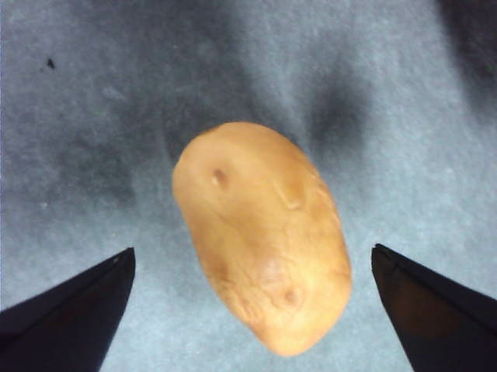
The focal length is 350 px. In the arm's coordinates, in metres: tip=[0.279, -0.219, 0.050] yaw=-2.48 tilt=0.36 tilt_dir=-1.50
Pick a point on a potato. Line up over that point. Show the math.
Potato: at (264, 233)
Spot straight below the gripper: (254, 257)
Gap right in the picture ≈ 0.000 m
Gap up in the picture ≈ 0.013 m
Picture right, in the arm's axes = (cos(yaw), sin(yaw)) = (cos(-2.48), sin(-2.48)) = (-0.789, -0.614)
Picture up, in the arm's axes = (-sin(yaw), cos(yaw)) = (0.614, -0.789)
Move = gap right × picture right + gap up × picture up = 0.000 × (-0.789, -0.614) + 0.013 × (0.614, -0.789) = (0.008, -0.010) m
New position = tip + move = (0.279, -0.219) + (0.008, -0.010) = (0.287, -0.229) m
Length of the move = √(0.008² + (-0.010)²) = 0.013 m
Lined up already (within 0.02 m)? 0.013 < 0.02, so yes
